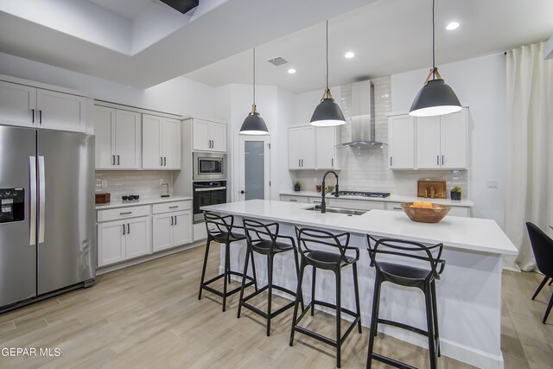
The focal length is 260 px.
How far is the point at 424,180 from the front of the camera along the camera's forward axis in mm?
4457

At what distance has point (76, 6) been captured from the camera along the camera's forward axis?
2.56 m

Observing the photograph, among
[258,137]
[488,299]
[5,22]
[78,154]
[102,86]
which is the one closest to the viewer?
[488,299]

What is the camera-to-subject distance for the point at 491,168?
396 centimetres

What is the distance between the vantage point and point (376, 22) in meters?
3.03

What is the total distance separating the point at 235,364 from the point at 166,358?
54cm

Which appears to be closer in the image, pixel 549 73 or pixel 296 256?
pixel 296 256

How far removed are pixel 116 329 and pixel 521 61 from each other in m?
5.78

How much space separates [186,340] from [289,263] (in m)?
1.17

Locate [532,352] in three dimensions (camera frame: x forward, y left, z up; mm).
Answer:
(2025, -1972, -1290)

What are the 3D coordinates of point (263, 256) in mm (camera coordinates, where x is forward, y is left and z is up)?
(3057, 146, -833)

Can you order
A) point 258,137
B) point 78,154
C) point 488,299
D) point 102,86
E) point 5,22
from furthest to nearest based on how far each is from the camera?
point 258,137
point 102,86
point 78,154
point 5,22
point 488,299

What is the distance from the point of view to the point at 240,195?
5.29 m

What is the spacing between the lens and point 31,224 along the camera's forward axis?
275cm

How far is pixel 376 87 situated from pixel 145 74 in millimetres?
3891

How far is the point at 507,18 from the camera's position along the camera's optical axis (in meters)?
2.92

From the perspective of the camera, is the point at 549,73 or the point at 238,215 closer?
the point at 238,215

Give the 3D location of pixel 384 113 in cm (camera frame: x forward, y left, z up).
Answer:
(483, -199, 130)

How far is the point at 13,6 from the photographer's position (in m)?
2.21

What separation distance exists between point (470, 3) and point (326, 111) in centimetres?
177

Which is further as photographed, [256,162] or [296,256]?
[256,162]

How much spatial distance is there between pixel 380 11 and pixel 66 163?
12.7 feet

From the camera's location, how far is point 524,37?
11.1 feet
